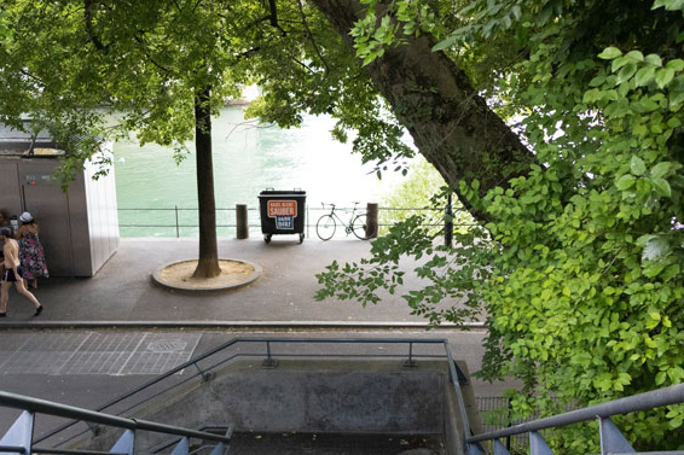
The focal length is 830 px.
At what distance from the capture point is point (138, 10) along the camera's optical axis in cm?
1061

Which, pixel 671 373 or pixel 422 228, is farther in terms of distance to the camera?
pixel 422 228

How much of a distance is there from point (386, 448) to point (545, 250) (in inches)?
229

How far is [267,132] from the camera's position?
42.0m

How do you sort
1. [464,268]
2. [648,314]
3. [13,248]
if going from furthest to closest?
[13,248] > [464,268] > [648,314]

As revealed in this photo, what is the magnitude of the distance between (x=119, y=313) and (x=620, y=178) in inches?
448

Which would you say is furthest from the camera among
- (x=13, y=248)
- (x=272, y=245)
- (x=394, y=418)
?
(x=272, y=245)

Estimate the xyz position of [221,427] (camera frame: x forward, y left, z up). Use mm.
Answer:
(8674, 1268, -2122)

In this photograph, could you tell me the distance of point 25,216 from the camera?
1401cm

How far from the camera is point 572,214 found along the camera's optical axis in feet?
15.4

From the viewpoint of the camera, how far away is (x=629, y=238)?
4311 mm

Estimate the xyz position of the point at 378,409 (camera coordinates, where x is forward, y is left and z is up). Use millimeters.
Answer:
(10414, -471, -2326)

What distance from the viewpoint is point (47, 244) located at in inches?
614

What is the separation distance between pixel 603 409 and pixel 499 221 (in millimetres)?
2200

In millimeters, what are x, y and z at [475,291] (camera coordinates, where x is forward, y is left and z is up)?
(6300, -1025, -493)

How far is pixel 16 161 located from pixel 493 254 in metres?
11.6

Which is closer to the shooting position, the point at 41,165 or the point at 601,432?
the point at 601,432

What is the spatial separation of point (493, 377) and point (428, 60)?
2752mm

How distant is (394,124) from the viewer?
33.2 ft

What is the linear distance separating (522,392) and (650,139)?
2304 mm

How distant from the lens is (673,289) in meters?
4.13

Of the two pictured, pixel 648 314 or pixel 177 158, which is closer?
pixel 648 314

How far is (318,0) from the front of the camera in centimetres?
781
